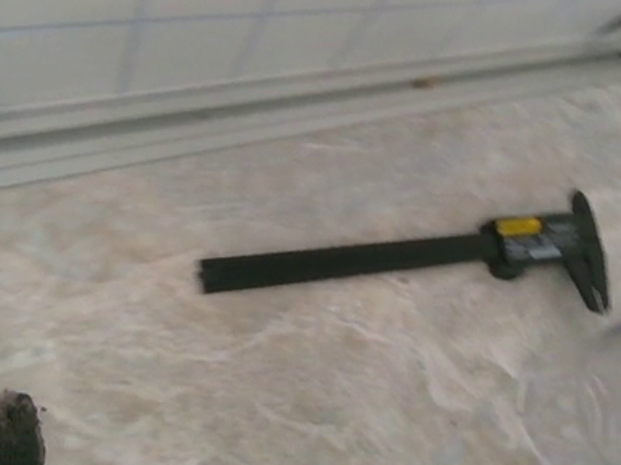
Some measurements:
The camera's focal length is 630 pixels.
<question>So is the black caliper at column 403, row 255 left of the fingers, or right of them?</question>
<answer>right</answer>
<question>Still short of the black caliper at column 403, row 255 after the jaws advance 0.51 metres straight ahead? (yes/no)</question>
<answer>no</answer>
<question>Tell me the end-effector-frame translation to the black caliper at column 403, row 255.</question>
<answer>0.032 metres to the right / 0.098 metres down / 0.209 metres forward</answer>
